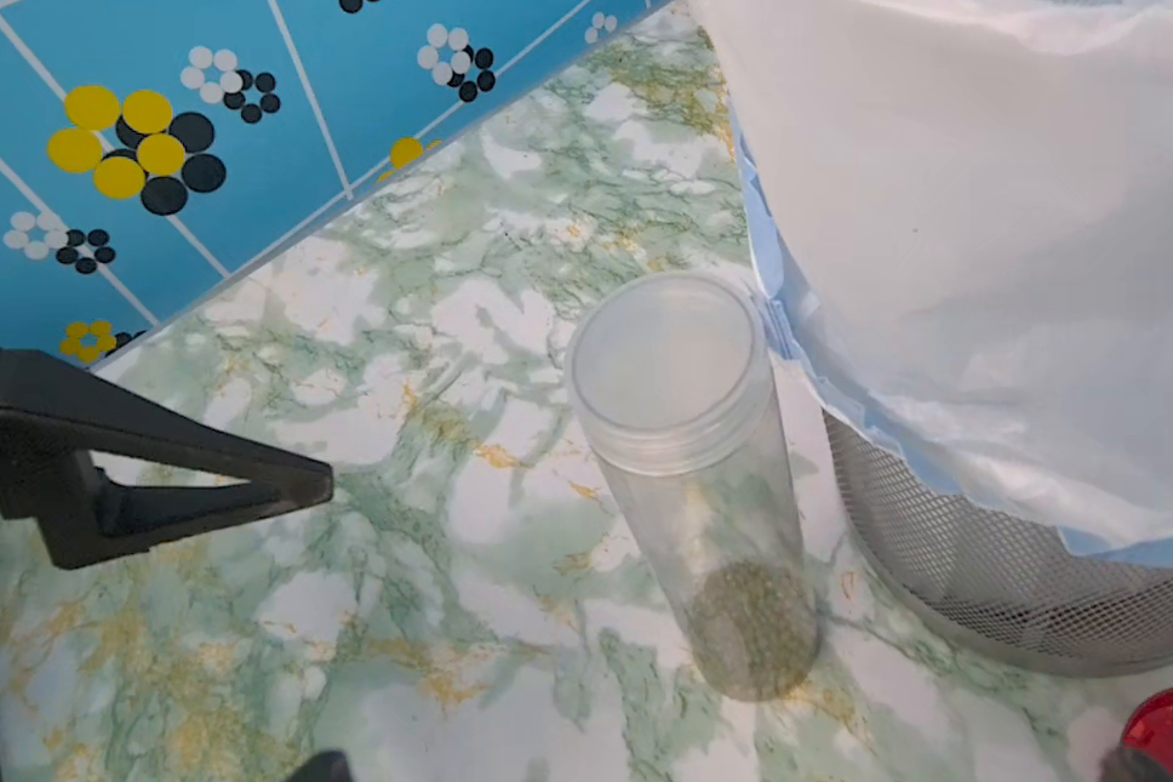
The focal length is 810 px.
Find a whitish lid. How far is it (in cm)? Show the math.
Location: (671, 371)
Edges: (642, 279), (694, 468)
Apparent size = sqrt((694 - 642)**2 + (468 - 279)**2) = 196 px
Actual size ~ 5.4 cm
Depth = focal length * actual size / apparent size = 810 * 5.4 / 196 = 22.3 cm
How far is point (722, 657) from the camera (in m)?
0.30
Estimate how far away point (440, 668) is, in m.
0.36
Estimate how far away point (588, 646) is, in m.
0.35
